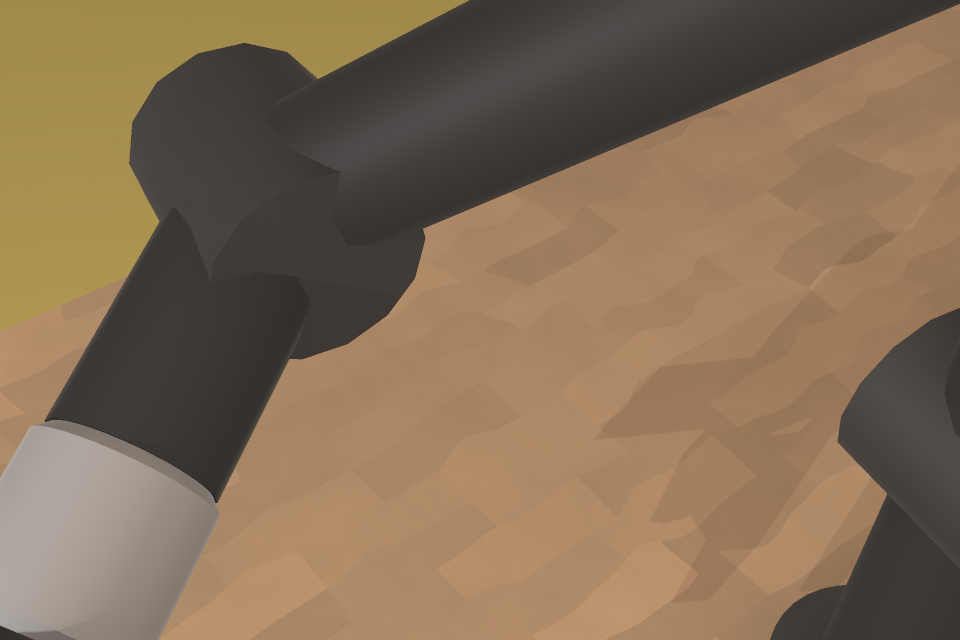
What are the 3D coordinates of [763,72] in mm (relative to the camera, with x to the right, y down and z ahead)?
(52, -46, 219)

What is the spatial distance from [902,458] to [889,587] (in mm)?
48

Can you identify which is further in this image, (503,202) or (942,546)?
(503,202)

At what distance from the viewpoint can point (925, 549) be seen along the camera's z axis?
0.983ft

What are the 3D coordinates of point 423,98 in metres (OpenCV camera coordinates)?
(-0.011, -0.044, 0.237)

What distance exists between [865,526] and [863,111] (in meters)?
0.29

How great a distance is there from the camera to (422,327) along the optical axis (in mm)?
519

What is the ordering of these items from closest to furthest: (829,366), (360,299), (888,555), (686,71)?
(686,71)
(360,299)
(888,555)
(829,366)

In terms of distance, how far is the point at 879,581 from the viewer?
32.1 centimetres

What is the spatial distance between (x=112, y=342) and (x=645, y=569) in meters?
0.25

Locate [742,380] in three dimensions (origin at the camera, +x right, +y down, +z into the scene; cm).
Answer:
(11.2, 2.6, 50.3)

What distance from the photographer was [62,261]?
1661 mm

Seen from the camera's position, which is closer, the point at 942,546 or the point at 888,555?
the point at 942,546

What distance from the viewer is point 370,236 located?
261 mm

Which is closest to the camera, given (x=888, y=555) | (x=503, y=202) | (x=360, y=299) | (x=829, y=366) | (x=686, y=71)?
(x=686, y=71)

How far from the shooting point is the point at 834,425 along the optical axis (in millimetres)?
487

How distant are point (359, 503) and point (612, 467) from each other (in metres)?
0.10

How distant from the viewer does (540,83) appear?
22.6 centimetres

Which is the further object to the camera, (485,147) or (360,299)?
(360,299)

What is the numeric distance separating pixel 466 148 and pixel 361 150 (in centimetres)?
2.3

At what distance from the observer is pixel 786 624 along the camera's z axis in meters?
0.38

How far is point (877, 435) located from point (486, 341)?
0.24 metres

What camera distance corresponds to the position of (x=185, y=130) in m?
0.27
